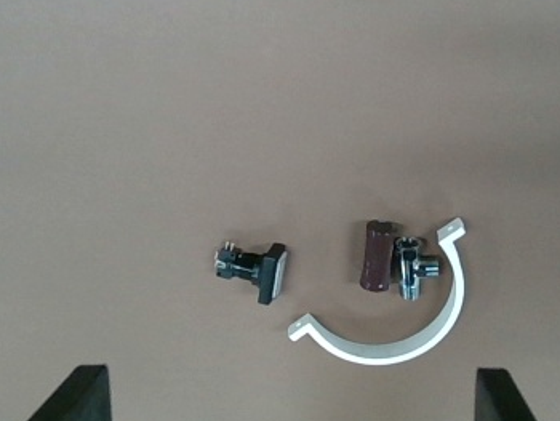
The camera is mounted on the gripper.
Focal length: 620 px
Q1. How far back from the lens is pixel column 324, row 245?
A1. About 59.3 cm.

Q2. What is the distance between the camera and pixel column 524, row 143?
A2. About 53.8 cm.

Q3. How much extra distance from the camera does pixel column 375, row 408 have compared with pixel column 359, row 66?
A3. About 12.7 cm.

Q4. Can you tell how far pixel column 71, row 79 is from the camera?
A4. About 55.9 cm.

Q5. What depth would a depth sensor at the camera report for pixel column 124, row 312?
A5. About 64.1 cm.

Q6. Would you say pixel column 180, row 196 lies more than 80 cm from where the camera is? (yes/no)
A6. No.

Q7. Estimate the true distance between pixel column 180, row 196 and pixel column 324, row 245.
A7. About 14.3 cm.

